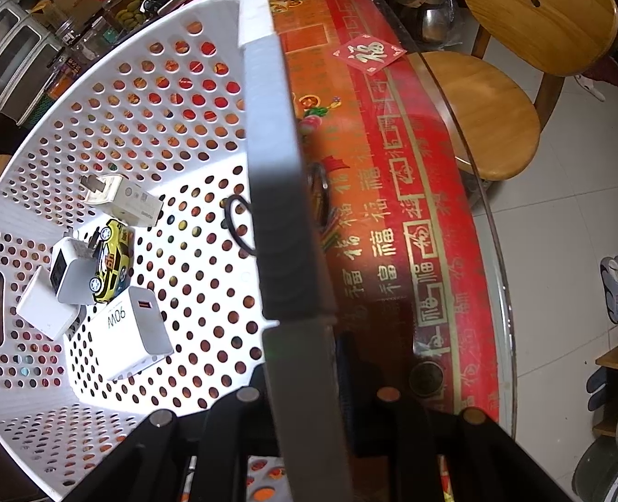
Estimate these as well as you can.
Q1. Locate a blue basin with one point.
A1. I can't find the blue basin in this picture.

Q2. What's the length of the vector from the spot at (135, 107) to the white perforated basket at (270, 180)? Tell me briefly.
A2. Just about 15.2 cm.

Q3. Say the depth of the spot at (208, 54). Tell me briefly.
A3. 11.7 cm or so.

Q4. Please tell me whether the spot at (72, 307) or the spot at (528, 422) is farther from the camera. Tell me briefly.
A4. The spot at (528, 422) is further.

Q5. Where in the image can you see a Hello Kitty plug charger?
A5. I can't tell, because I don't see any Hello Kitty plug charger.

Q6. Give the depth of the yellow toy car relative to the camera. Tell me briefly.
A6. Estimated at 17.8 cm.

